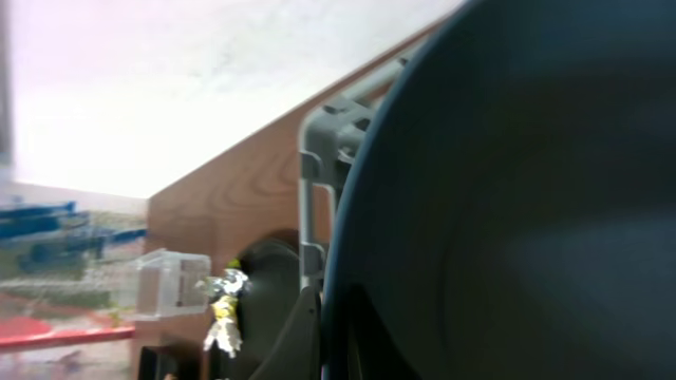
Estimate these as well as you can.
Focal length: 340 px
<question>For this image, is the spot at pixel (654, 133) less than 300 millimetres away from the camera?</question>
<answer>yes</answer>
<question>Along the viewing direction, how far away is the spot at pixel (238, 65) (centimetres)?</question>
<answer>around 45.0 centimetres</answer>
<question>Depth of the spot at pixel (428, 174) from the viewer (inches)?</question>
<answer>around 5.3 inches</answer>
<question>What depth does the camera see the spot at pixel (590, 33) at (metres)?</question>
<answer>around 0.133 metres</answer>
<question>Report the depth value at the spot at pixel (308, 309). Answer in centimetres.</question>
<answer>around 8.1 centimetres</answer>
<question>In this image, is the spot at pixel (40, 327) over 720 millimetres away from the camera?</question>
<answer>yes</answer>
